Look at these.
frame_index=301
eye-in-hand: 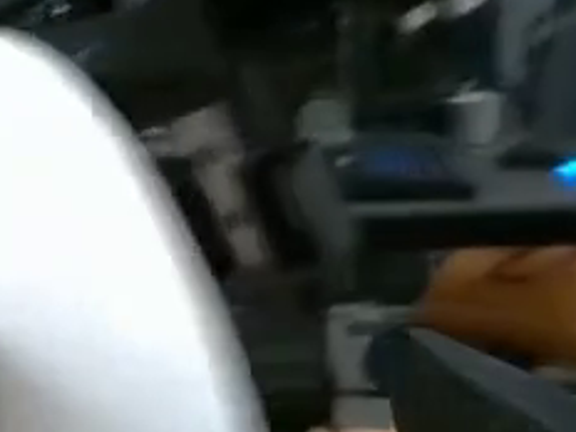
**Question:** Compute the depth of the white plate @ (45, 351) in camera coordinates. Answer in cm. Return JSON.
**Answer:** {"answer_cm": 11.0}

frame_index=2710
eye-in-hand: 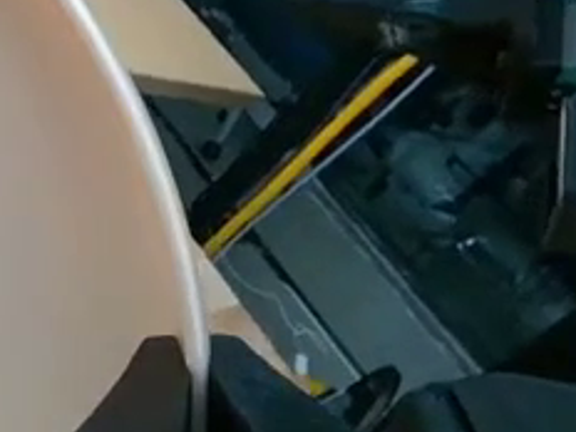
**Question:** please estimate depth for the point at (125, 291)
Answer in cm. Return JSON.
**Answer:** {"answer_cm": 11.4}

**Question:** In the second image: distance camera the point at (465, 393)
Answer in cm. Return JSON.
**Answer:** {"answer_cm": 40.2}

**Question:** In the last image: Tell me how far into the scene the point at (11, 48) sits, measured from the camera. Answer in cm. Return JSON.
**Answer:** {"answer_cm": 11.1}

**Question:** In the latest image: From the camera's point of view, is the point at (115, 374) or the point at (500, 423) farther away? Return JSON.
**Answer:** {"answer": "point at (500, 423)"}

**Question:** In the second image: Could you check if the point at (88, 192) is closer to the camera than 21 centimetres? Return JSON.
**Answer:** {"answer": true}

